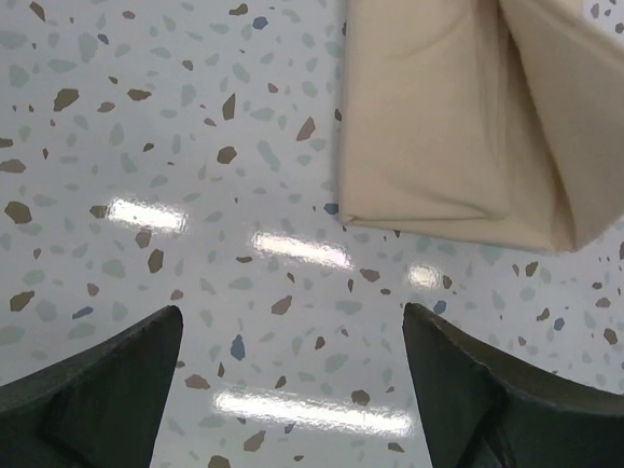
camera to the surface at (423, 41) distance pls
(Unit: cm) 40.4
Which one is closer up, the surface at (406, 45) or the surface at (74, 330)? surface at (74, 330)
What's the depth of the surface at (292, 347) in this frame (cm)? 37.7
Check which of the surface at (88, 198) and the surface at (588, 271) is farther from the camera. surface at (588, 271)
